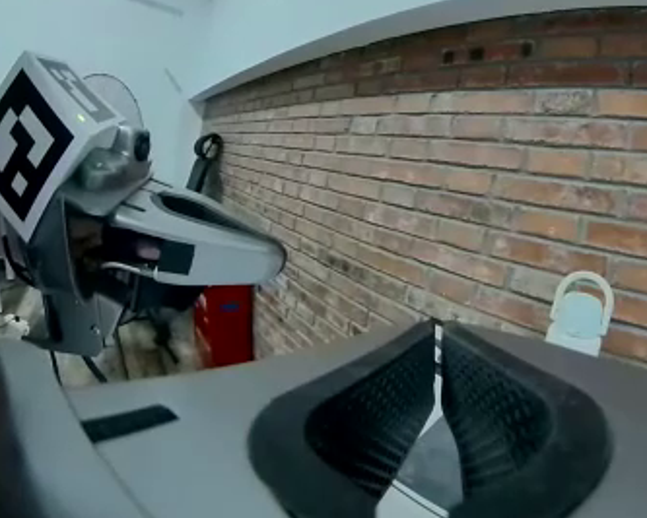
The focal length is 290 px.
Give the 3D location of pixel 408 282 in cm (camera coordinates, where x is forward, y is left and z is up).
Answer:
(68.8, -19.6, -6.0)

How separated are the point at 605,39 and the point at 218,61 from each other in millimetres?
1870

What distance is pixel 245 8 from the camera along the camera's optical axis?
1.255 metres

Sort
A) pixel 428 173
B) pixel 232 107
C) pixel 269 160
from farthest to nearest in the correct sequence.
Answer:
pixel 232 107 > pixel 269 160 > pixel 428 173

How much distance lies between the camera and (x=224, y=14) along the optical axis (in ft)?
5.261

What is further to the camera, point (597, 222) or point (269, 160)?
point (269, 160)

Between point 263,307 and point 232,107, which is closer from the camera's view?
point 263,307

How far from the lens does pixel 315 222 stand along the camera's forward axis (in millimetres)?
990

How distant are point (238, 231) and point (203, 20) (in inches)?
112.44

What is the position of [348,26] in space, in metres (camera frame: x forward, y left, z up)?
(0.593, -0.019, 0.559)

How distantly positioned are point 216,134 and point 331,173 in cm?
124.6

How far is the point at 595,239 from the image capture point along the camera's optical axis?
0.339m

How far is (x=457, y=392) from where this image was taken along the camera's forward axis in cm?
9.8

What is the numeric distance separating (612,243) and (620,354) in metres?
0.196

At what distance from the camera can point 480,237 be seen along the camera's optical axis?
1.701ft

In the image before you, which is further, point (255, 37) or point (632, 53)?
point (255, 37)

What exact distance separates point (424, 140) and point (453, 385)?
61.9 cm

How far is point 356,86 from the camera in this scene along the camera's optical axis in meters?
0.781

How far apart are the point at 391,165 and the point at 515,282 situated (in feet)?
1.339

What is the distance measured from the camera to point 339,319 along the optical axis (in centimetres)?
93.4

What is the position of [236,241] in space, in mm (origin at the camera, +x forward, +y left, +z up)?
(178, 50, 9)

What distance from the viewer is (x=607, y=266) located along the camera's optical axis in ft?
1.080

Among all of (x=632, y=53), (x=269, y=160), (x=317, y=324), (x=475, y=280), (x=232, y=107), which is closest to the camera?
(x=632, y=53)
